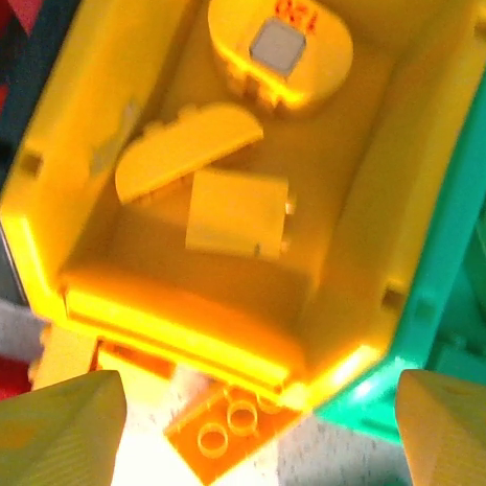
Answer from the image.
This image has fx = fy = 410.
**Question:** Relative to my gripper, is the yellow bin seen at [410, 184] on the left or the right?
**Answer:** With the gripper as reference, the yellow bin sits to the right.

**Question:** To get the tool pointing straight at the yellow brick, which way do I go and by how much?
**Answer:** Centering the claw on the yellow brick means moving it 0.009 metres left and 0.009 metres up.

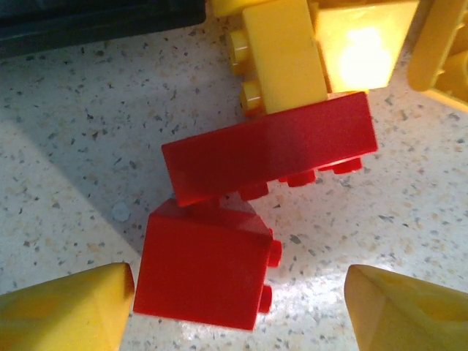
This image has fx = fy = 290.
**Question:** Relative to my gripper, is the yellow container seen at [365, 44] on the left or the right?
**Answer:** With the gripper as reference, the yellow container sits to the right.

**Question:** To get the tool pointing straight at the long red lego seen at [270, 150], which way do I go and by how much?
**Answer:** Centering the claw on the long red lego seen at [270, 150] means moving it 0.009 metres right and 0.041 metres up.

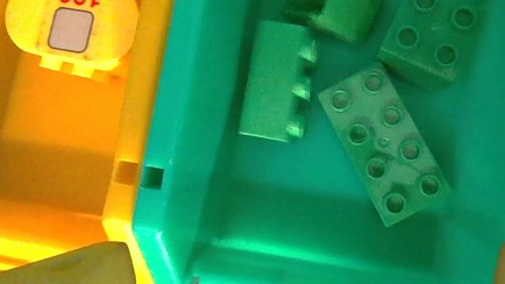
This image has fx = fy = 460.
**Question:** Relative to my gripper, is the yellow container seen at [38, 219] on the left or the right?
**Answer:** With the gripper as reference, the yellow container seen at [38, 219] sits to the left.

